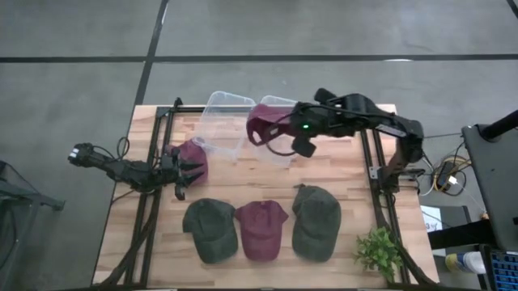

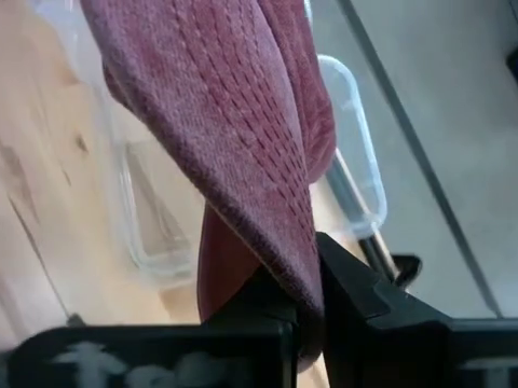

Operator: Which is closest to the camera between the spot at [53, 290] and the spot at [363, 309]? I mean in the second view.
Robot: spot at [363, 309]
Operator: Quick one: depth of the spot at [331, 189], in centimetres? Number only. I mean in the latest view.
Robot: 40.4
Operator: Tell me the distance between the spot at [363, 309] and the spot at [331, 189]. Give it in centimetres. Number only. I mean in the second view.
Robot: 35.0
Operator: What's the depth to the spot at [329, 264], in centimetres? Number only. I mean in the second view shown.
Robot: 8.1
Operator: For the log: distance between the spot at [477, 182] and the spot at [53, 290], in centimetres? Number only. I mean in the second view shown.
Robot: 207.8
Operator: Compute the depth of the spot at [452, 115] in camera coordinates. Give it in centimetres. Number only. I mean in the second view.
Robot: 189.8
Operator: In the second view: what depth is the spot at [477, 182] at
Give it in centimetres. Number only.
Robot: 187.0
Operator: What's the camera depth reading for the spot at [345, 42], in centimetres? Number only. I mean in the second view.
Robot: 171.5
